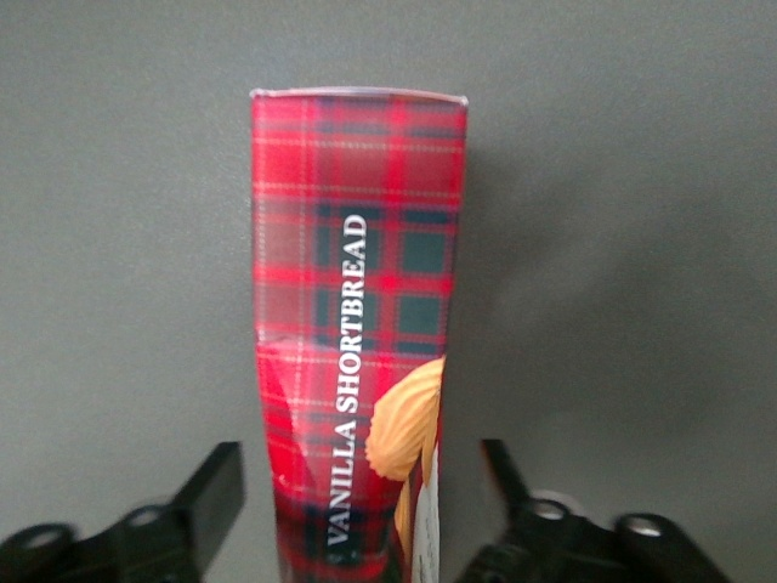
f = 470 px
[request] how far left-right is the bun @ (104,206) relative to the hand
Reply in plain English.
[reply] No bun in view, so I can't say.
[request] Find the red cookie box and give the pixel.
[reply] (358,327)
